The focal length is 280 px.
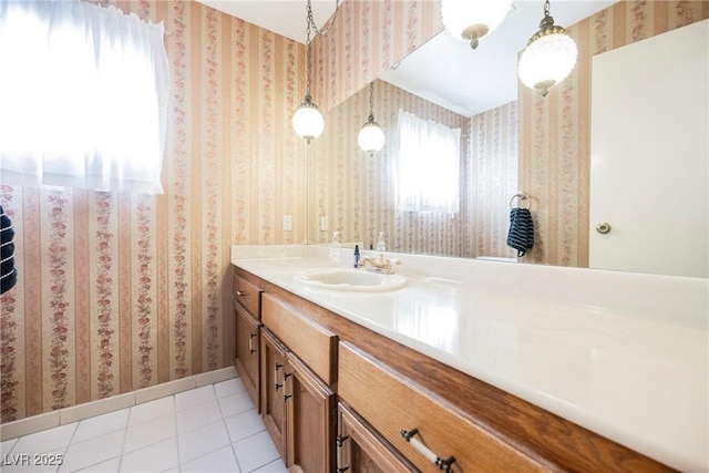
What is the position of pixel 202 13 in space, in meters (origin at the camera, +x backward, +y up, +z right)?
(-1.79, 1.41, -0.96)

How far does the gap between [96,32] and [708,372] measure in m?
2.45

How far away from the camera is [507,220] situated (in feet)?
3.25

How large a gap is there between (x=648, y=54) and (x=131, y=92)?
7.08ft

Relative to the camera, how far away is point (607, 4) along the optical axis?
0.77 meters

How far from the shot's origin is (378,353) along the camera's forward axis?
62 centimetres

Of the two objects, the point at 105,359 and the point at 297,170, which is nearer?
the point at 105,359

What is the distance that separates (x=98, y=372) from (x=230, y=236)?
101cm

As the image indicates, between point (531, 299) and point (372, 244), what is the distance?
91cm

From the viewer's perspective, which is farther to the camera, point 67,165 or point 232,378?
point 232,378

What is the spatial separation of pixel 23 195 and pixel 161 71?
939 mm

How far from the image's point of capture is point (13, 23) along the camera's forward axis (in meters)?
1.29

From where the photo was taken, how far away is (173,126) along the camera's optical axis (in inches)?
68.1

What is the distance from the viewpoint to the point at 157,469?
117 cm

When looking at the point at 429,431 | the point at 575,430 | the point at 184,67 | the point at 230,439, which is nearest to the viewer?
the point at 575,430

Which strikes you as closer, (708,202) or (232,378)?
(708,202)

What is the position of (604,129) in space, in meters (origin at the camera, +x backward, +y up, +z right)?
(-0.78, 0.29, 0.68)

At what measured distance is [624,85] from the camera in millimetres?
742

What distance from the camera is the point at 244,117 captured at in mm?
1965

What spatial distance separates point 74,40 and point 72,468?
1976 millimetres

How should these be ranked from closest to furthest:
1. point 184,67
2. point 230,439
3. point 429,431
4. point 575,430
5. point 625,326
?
point 575,430, point 429,431, point 625,326, point 230,439, point 184,67

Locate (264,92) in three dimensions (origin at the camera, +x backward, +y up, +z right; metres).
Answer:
(-2.03, 1.03, -0.65)

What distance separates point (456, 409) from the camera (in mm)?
459
